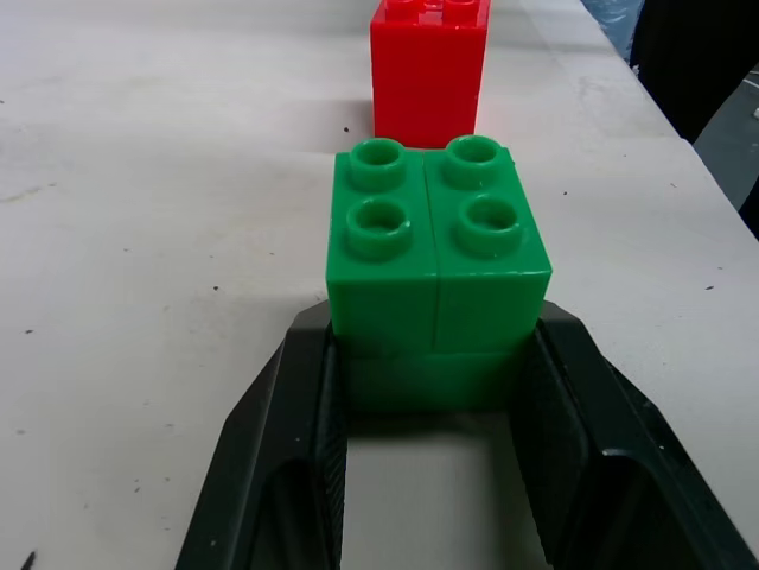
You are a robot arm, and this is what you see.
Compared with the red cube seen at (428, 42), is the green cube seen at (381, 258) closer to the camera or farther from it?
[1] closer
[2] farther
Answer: 1
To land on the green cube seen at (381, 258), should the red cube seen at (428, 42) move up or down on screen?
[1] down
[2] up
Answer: 1
